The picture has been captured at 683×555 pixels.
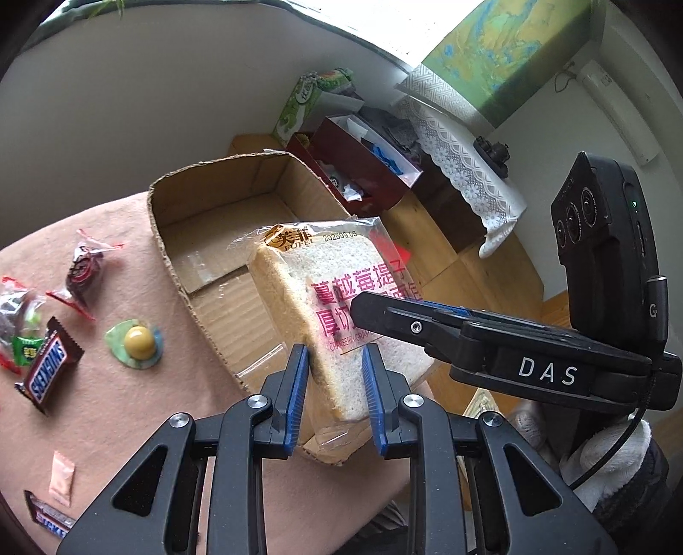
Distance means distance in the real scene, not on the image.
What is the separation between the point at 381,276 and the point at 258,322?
125 mm

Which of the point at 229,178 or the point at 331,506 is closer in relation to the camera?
the point at 331,506

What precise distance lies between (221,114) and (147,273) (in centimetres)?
63.5

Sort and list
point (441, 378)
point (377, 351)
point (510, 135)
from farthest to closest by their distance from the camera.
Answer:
point (510, 135) → point (441, 378) → point (377, 351)

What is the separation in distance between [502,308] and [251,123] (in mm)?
1297

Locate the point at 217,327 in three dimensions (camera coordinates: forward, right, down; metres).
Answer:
(0.206, -0.101, 0.037)

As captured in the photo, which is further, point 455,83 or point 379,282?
point 455,83

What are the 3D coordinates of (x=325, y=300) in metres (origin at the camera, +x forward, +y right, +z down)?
(0.134, -0.005, 0.008)

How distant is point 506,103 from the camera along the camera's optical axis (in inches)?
47.81

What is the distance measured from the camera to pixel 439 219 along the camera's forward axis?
4.328 ft

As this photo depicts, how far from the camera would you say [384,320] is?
0.402ft

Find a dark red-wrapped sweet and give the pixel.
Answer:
(83, 273)

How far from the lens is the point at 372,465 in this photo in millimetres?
214

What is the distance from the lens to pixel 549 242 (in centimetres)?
163.4

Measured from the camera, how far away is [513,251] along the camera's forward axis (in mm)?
1579

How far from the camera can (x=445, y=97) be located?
95.4 cm

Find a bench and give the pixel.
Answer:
(128, 427)

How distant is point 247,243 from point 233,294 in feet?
0.193

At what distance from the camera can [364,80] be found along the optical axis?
0.729 meters

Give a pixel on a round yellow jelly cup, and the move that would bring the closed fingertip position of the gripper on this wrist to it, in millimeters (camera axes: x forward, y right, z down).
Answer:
(137,342), offset (25, -152, 10)
